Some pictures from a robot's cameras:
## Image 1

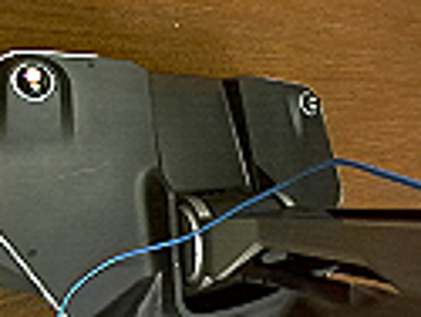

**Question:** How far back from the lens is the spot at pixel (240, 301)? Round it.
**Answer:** 48 cm.

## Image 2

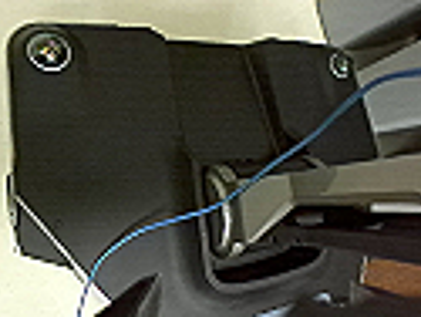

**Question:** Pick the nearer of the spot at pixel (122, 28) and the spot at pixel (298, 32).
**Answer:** The spot at pixel (122, 28).

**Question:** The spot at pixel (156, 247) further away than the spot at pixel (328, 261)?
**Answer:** No.

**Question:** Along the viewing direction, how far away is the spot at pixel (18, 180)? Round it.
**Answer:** 37 cm.

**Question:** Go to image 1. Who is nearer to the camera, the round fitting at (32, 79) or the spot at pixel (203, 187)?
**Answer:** The round fitting at (32, 79).

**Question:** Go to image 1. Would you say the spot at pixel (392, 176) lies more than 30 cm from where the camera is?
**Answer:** No.

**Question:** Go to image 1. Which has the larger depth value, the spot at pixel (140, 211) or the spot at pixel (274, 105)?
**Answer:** The spot at pixel (274, 105).

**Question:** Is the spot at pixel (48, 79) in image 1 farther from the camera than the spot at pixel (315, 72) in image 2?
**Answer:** No.

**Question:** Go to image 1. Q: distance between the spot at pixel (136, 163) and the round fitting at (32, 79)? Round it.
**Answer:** 18 cm.

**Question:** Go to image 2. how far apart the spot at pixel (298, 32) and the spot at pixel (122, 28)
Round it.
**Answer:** 70 cm.

